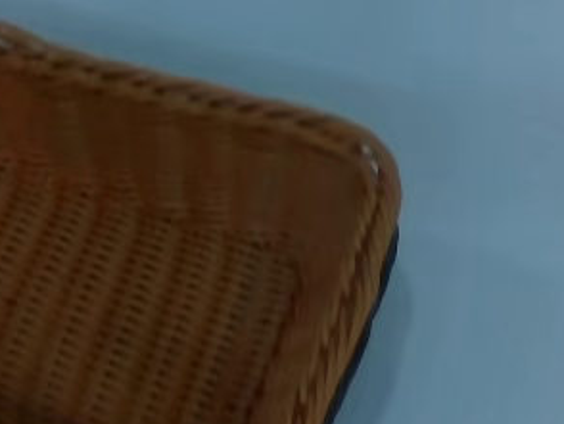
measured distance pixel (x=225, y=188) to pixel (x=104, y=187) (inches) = 3
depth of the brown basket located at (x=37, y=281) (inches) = 23
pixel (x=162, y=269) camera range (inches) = 23
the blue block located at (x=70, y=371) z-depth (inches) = Not found.
